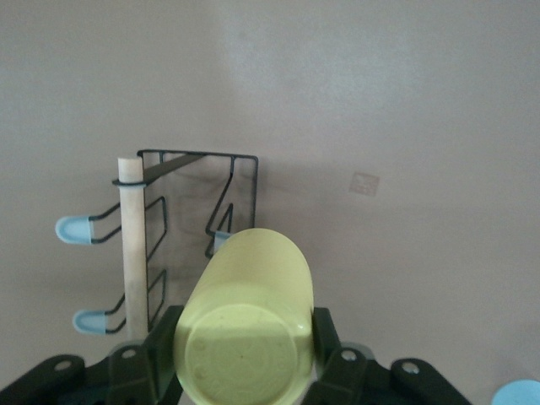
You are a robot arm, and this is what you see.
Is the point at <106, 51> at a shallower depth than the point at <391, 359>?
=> Yes.
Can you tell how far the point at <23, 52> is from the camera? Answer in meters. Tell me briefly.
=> Around 0.340m.
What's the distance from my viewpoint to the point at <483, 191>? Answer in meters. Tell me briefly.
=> 0.356m or so.
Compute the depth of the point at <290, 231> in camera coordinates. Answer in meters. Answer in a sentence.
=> The point at <290, 231> sits about 0.376m away.
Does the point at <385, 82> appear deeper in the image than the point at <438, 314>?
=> No.
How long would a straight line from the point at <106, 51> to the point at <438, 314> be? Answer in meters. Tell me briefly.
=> Around 0.479m, point to point.
